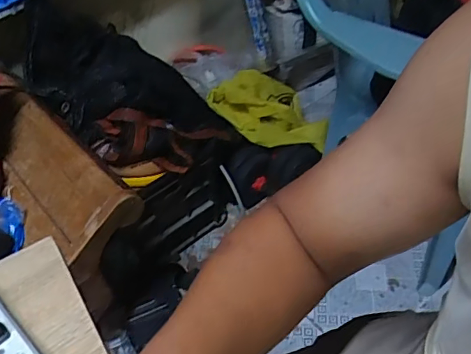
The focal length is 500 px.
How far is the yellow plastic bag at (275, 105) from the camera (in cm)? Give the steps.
Edge pixels: (233, 76), (322, 152)
Actual span ≈ 34.7 cm
Span in the image = √((322 − 233)² + (152 − 76)²) = 117 px
Depth = focal length × actual span ÷ span in the image = 500 × 34.7 ÷ 117 = 148.3 cm
